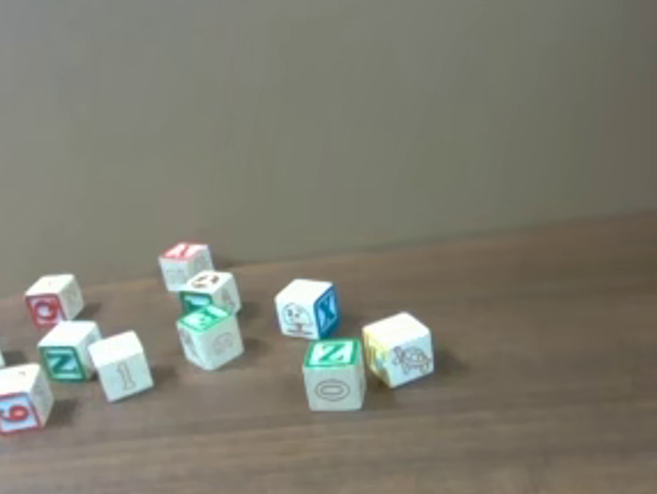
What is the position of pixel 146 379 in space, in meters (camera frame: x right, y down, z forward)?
(-0.117, 0.086, 0.478)

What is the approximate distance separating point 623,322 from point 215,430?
0.262 meters

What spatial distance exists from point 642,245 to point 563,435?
239mm

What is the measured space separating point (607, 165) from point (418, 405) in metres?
0.294

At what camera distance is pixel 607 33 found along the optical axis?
1.847 ft

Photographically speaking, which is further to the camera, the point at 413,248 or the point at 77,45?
the point at 413,248

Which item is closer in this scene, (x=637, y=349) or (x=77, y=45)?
(x=637, y=349)

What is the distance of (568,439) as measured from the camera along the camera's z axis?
375 millimetres

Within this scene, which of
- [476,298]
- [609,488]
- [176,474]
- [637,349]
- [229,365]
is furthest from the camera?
[476,298]

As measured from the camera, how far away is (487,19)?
0.561 m

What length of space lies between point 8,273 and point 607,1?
1.743 ft

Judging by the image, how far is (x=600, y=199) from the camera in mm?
614

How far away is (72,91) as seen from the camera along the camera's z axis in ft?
1.926

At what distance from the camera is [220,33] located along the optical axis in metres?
0.568

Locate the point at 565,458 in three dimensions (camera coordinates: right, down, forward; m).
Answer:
(0.118, 0.105, 0.362)

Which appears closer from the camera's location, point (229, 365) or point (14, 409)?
point (14, 409)

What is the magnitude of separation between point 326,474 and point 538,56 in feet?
1.176

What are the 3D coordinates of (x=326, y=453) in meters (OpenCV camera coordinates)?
(-0.001, 0.111, 0.393)

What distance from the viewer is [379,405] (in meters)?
0.427

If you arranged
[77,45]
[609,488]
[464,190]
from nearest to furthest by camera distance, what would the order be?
[609,488] < [77,45] < [464,190]

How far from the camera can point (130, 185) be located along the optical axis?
61.9 centimetres

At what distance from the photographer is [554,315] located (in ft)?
1.609

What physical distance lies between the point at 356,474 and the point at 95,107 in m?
0.369
